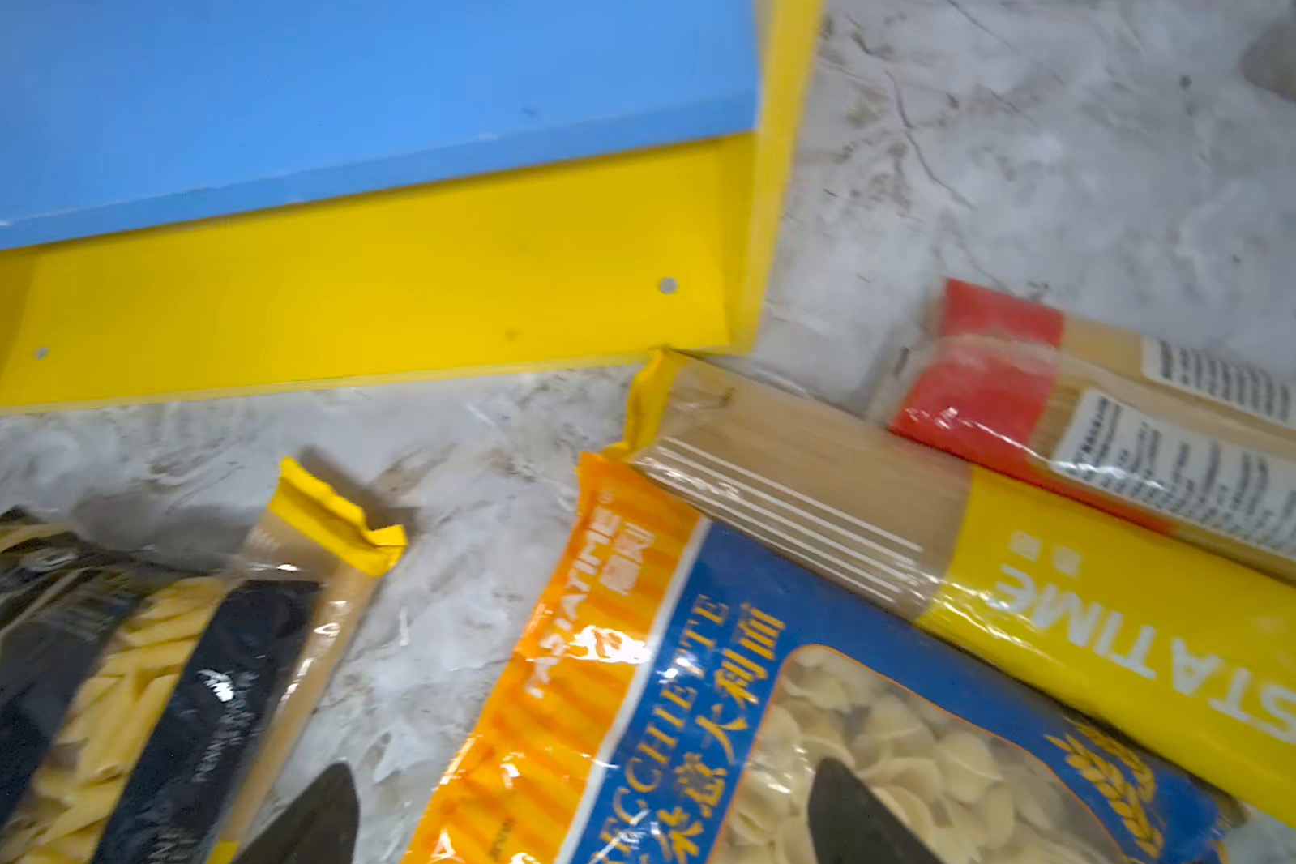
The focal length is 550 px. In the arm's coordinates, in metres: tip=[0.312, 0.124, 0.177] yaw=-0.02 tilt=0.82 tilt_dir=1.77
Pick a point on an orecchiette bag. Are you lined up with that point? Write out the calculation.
Orecchiette bag: pixel (659, 714)
Going straight down, the gripper lands at: (648, 728)
Offset right in the image ≈ 0.005 m
Offset up in the image ≈ 0.005 m
Image right, in the arm's axes = (cos(yaw), sin(yaw)) = (cos(-0.02), sin(-0.02)) = (1.000, -0.020)
Image up, in the arm's axes = (-sin(yaw), cos(yaw)) = (0.020, 1.000)
Move = offset right × image right + offset up × image up = 0.005 × (1.000, -0.020) + 0.005 × (0.020, 1.000) = (0.005, 0.005) m
Target = tip + move = (0.312, 0.124) + (0.005, 0.005) = (0.317, 0.129) m
Length of the move = √(0.005² + 0.005²) = 0.007 m
Lined up (within 0.02 m)? 0.007 < 0.02, so yes
